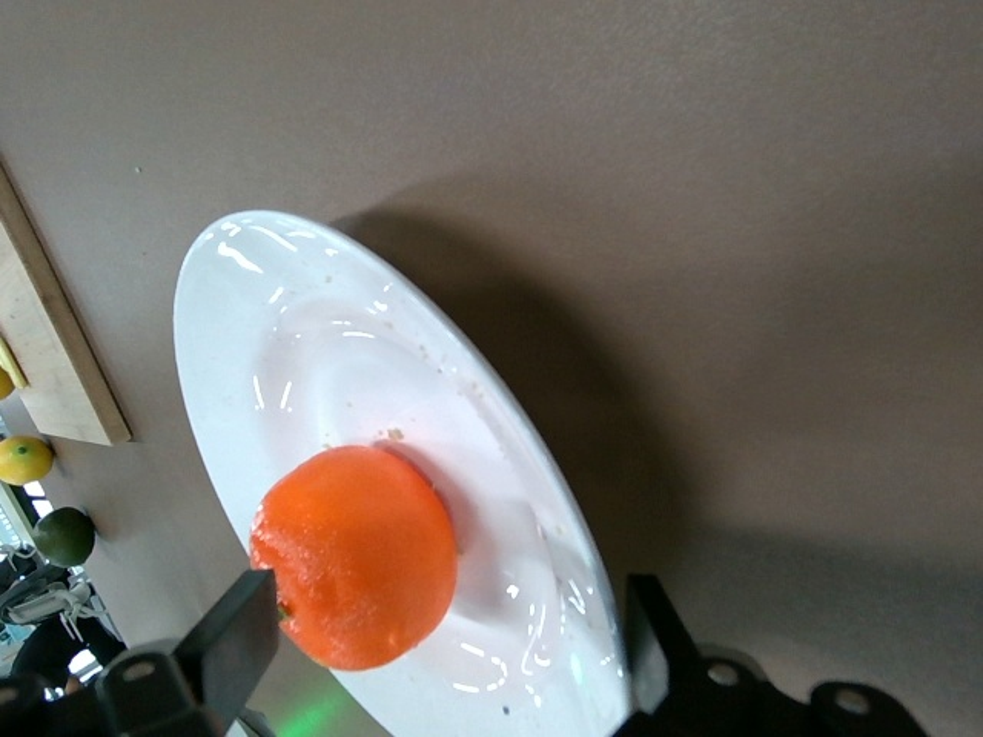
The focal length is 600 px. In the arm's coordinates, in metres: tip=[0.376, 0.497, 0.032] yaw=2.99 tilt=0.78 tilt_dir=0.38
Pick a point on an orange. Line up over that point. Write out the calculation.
Orange: pixel (354, 533)
Going straight down, the gripper lands at: (515, 534)
Offset right in the picture ≈ -0.033 m
Offset up in the picture ≈ 0.006 m
Picture right, in the arm's axes = (cos(yaw), sin(yaw)) = (cos(2.99), sin(2.99)) = (-0.989, 0.151)
Picture up, in the arm's axes = (-sin(yaw), cos(yaw)) = (-0.151, -0.989)
Move = offset right × picture right + offset up × picture up = -0.033 × (-0.989, 0.151) + 0.006 × (-0.151, -0.989) = (0.032, -0.011) m
New position = tip + move = (0.376, 0.497) + (0.032, -0.011) = (0.408, 0.486) m
Length of the move = √(0.032² + (-0.011)²) = 0.034 m
Lined up before moving (within 0.02 m)? 0.034 ≥ 0.02, so no
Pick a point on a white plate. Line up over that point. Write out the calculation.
White plate: pixel (312, 349)
Going straight down, the gripper lands at: (515, 534)
Offset right in the picture ≈ -0.086 m
Offset up in the picture ≈ 0.039 m
Picture right, in the arm's axes = (cos(yaw), sin(yaw)) = (cos(2.99), sin(2.99)) = (-0.989, 0.151)
Picture up, in the arm's axes = (-sin(yaw), cos(yaw)) = (-0.151, -0.989)
Move = offset right × picture right + offset up × picture up = -0.086 × (-0.989, 0.151) + 0.039 × (-0.151, -0.989) = (0.079, -0.052) m
New position = tip + move = (0.376, 0.497) + (0.079, -0.052) = (0.455, 0.445) m
Length of the move = √(0.079² + (-0.052)²) = 0.095 m
Lined up before moving (within 0.02 m)? 0.095 ≥ 0.02, so no
